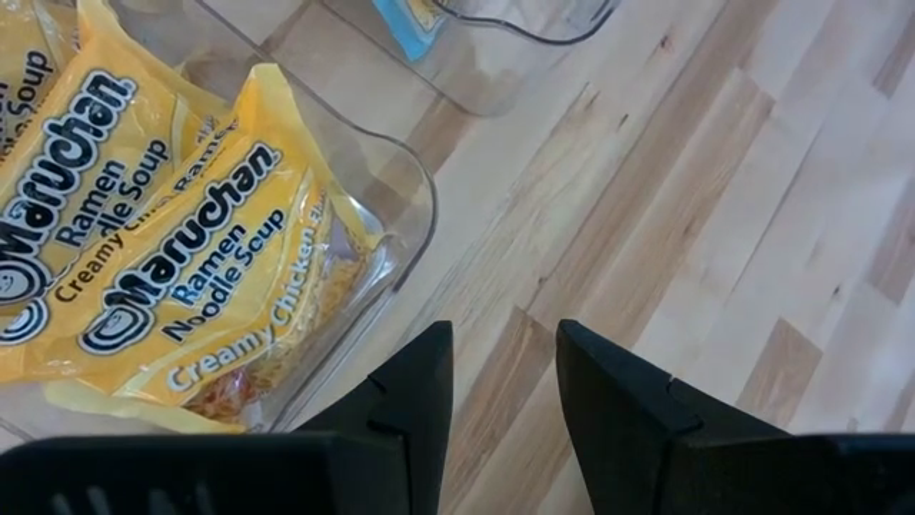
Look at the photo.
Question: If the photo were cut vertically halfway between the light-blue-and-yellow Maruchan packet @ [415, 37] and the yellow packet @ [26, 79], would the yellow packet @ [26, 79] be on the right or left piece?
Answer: left

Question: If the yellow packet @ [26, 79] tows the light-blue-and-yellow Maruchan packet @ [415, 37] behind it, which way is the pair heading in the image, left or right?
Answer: left

